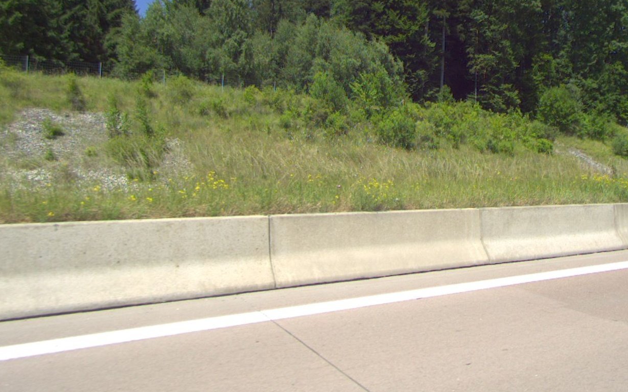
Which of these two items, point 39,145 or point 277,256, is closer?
point 277,256

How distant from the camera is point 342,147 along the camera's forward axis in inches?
1487

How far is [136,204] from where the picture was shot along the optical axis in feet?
19.3

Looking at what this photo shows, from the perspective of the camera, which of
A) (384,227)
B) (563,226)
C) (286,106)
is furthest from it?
(286,106)

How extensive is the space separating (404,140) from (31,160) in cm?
2710

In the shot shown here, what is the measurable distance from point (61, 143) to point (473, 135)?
3494cm

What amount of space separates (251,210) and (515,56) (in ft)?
248

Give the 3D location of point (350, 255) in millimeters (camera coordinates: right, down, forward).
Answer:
(489, 743, 6649)

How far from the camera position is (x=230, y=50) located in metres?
48.4

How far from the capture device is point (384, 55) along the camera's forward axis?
55607 millimetres

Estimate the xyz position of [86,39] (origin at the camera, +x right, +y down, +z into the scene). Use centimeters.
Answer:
(-2702, -1791, 6051)

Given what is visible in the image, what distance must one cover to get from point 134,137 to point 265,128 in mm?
10245

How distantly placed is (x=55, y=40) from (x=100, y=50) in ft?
50.6

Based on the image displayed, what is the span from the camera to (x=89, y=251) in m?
5.24

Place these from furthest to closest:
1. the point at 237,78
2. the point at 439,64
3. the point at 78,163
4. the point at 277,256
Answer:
the point at 439,64 → the point at 237,78 → the point at 78,163 → the point at 277,256

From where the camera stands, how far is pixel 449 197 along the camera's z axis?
7948 millimetres

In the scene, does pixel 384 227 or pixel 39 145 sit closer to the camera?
pixel 384 227

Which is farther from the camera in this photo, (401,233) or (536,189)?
(536,189)

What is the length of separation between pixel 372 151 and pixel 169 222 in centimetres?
3342

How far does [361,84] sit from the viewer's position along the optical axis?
45.7 m

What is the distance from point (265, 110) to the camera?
41.6 meters

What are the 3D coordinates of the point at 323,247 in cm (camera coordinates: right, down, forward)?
(13, 63, 647)

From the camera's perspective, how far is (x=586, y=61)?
76472 millimetres
